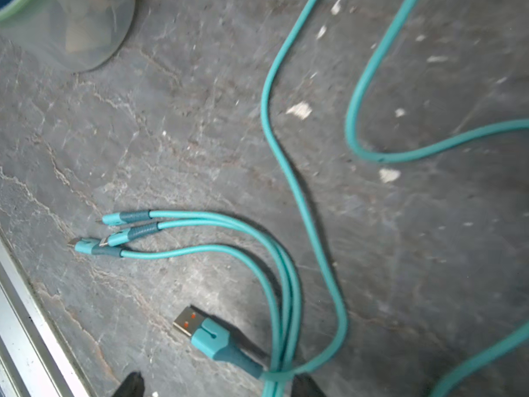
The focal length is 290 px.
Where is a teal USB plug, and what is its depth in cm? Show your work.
Position in the image: (209, 335)
Edge pixels: (180, 314), (259, 375)
Size in pixels = √((259 - 180)² + (375 - 314)²) = 100 px
Actual size ≈ 5.0 cm
Distance = focal length × actual size / size in pixels = 290 × 5.0 / 100 = 14.5 cm
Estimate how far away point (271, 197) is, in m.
0.15
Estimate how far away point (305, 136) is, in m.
0.15
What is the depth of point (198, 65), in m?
0.17
